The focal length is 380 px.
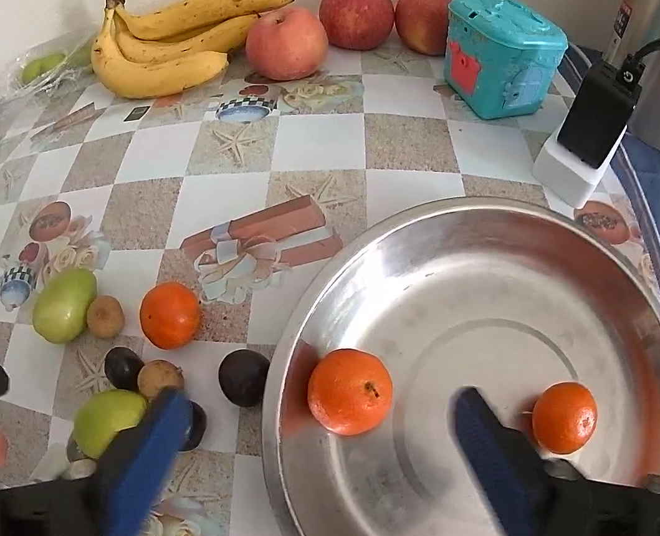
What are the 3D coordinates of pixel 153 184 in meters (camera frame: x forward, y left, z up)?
(0.266, 0.134, 0.066)

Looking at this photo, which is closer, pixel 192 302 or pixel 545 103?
pixel 192 302

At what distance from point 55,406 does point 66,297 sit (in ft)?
0.246

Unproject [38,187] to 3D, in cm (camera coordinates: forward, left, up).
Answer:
(28.5, 27.9, 8.2)

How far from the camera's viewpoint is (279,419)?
15.6 cm

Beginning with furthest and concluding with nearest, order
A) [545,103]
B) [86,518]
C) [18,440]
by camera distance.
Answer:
[545,103] > [18,440] > [86,518]

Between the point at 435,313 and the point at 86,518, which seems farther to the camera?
the point at 435,313

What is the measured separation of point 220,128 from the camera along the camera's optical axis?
0.288 metres

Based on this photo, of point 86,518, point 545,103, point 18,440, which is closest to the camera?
point 86,518

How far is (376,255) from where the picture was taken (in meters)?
0.197

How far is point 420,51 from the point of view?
1.072 feet

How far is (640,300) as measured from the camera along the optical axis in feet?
0.559

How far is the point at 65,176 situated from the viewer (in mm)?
286

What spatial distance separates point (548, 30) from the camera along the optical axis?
0.212 m

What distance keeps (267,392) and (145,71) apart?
31.9cm

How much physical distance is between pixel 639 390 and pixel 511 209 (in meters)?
0.137

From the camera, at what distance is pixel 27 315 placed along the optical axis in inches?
8.84

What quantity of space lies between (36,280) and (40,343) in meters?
0.057

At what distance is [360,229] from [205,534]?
199 mm

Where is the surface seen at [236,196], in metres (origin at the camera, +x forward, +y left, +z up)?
(0.254, 0.064, 0.049)

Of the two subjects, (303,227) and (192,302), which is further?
(303,227)

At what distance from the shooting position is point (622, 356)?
0.178 m

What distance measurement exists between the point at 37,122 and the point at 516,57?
20.16 inches
